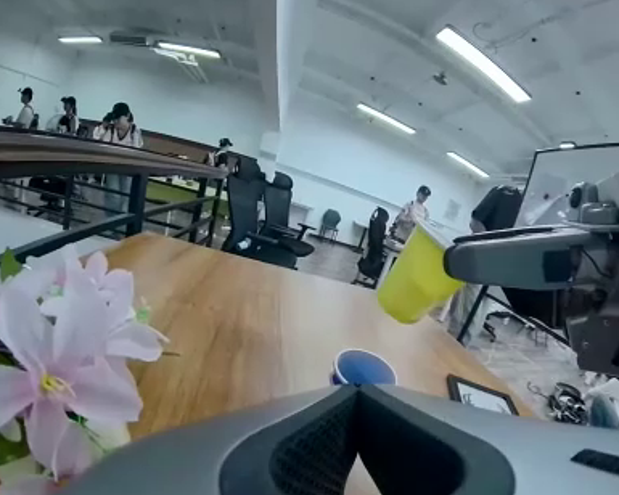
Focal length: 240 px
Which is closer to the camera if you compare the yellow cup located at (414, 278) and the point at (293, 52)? yellow cup located at (414, 278)
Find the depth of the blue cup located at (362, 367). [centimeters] 26.2
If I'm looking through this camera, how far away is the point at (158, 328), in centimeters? 34.7
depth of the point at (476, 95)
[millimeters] 2991
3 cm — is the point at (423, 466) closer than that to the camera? No.
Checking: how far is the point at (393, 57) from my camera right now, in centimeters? 306.4
